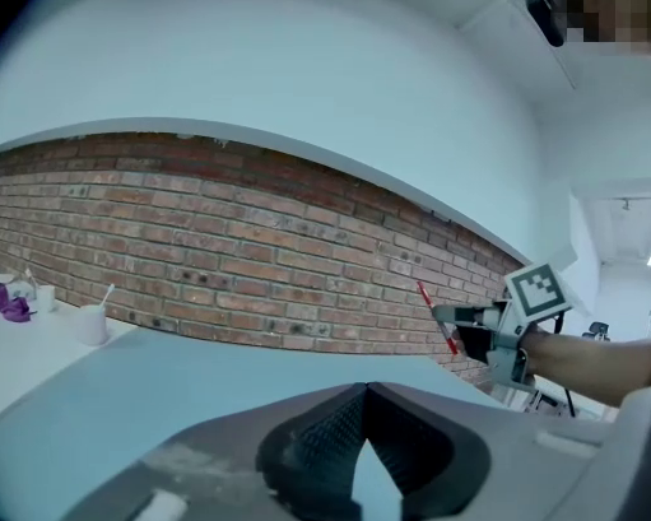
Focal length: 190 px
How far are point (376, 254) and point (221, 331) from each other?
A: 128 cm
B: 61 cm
B
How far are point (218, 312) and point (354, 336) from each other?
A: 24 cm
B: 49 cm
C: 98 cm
B
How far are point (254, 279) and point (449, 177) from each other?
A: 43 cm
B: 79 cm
B
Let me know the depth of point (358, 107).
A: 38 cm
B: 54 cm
B
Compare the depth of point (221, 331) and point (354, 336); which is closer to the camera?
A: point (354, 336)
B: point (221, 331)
B
